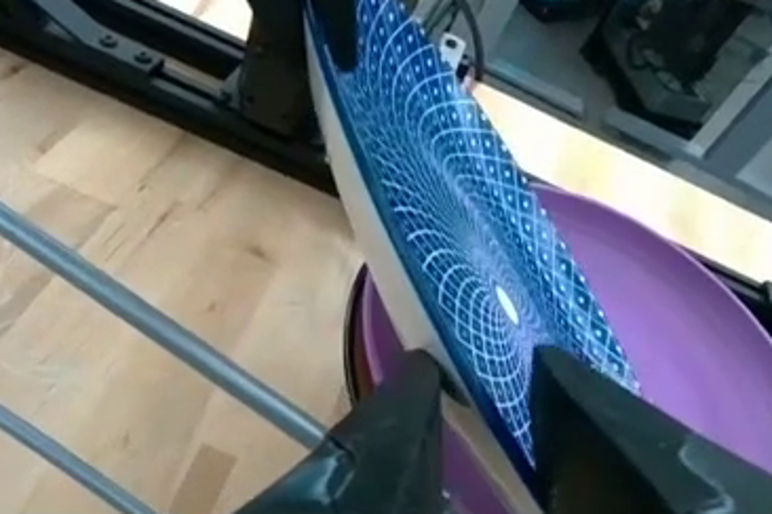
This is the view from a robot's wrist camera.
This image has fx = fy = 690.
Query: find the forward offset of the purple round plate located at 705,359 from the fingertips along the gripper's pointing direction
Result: around 0.184 meters
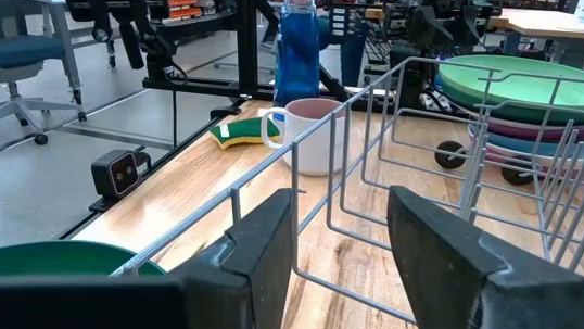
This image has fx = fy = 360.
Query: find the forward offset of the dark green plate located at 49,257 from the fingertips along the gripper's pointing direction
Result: around 0.125 meters
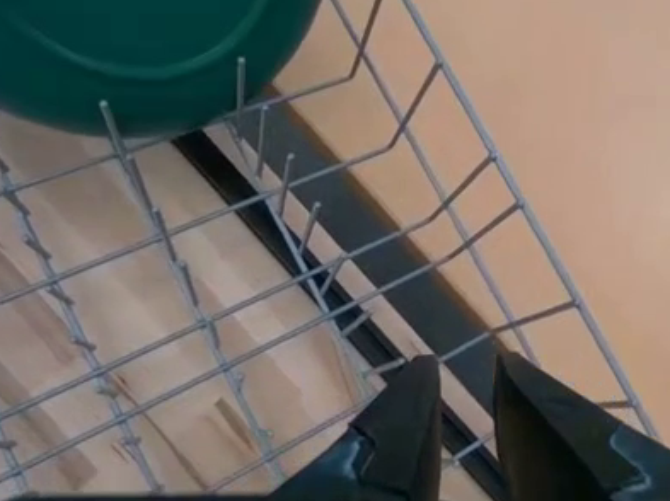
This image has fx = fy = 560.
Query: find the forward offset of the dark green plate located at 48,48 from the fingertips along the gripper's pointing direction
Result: around 0.201 meters
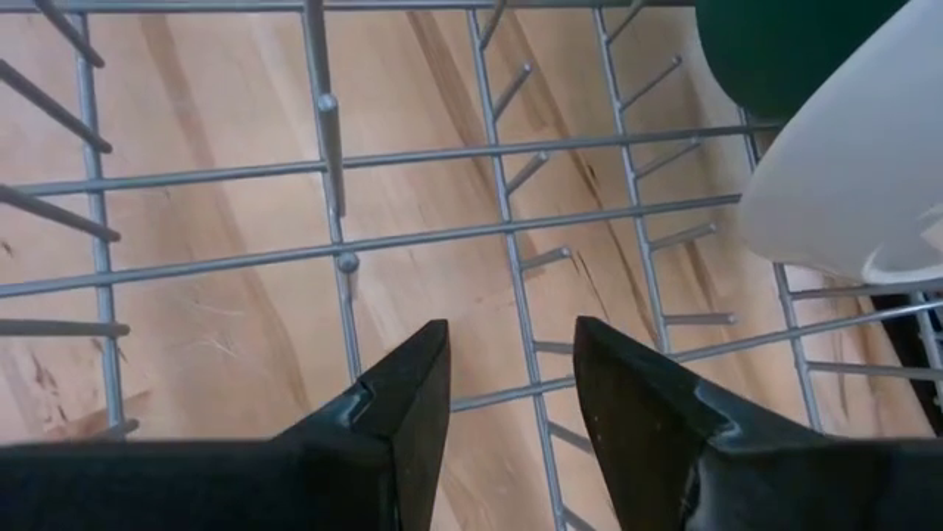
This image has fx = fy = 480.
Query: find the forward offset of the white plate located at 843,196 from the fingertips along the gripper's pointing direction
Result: around 0.031 meters
